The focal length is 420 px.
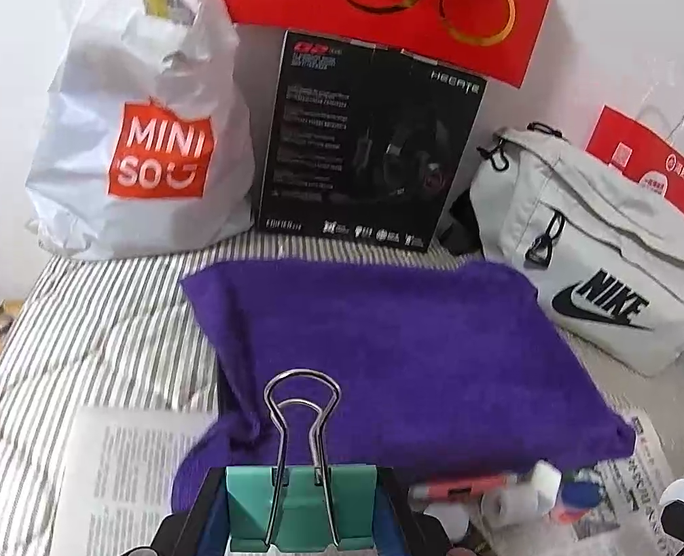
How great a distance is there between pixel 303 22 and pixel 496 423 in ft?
1.290

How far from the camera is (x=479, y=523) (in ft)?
0.784

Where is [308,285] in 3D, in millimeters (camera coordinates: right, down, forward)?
(-30, 6, 378)

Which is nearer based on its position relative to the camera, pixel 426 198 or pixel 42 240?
pixel 42 240

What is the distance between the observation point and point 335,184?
455 mm

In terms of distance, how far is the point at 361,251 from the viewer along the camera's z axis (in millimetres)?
494

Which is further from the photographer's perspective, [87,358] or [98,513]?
[87,358]

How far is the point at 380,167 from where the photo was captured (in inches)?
17.67

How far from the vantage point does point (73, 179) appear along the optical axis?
0.325 meters

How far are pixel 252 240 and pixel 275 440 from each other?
0.261 metres

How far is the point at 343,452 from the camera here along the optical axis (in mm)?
261

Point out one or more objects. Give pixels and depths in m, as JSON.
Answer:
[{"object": "black box", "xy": [368, 146], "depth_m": 0.432}, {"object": "green binder clip", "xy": [301, 508], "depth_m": 0.096}, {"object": "MINISO bag", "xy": [151, 132], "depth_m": 0.313}, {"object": "purple towel", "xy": [402, 363], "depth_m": 0.345}, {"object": "grey NIKE pouch", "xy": [606, 282], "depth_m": 0.416}, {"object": "striped bedcover", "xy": [117, 323], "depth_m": 0.321}]

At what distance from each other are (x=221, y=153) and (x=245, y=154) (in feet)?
0.180

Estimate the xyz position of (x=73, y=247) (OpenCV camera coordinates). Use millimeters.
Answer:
(-269, -45, 363)

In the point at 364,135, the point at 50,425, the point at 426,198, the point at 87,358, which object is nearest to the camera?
the point at 50,425

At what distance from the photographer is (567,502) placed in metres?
0.239

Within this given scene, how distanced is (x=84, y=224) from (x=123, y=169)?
0.252 ft

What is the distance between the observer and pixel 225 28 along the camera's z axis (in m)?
0.292
